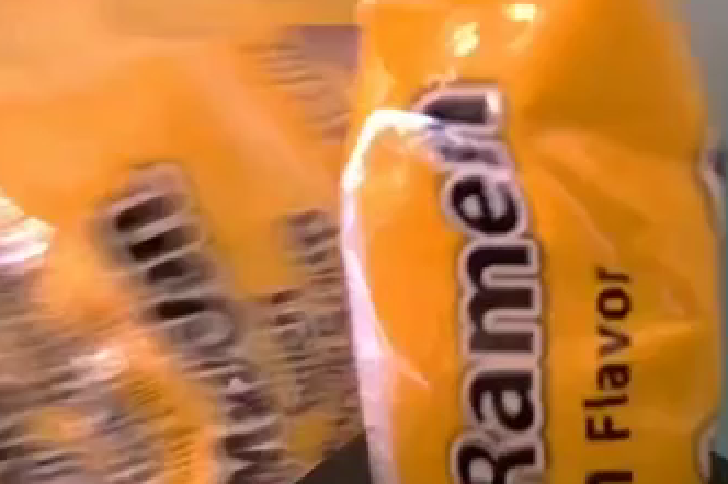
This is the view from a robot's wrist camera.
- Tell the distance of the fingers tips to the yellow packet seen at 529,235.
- 0.055 meters.
